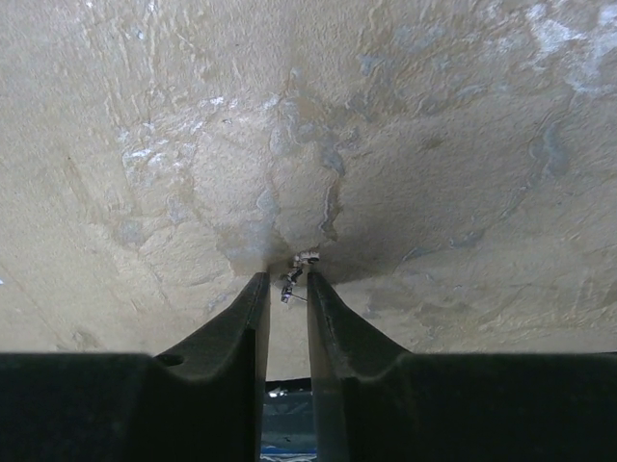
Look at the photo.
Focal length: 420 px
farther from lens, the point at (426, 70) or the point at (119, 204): The point at (119, 204).
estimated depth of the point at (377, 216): 12.8 centimetres.
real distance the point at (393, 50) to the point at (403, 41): 0.3 centimetres.
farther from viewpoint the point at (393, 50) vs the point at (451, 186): The point at (451, 186).
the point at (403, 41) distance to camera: 9.5 centimetres.
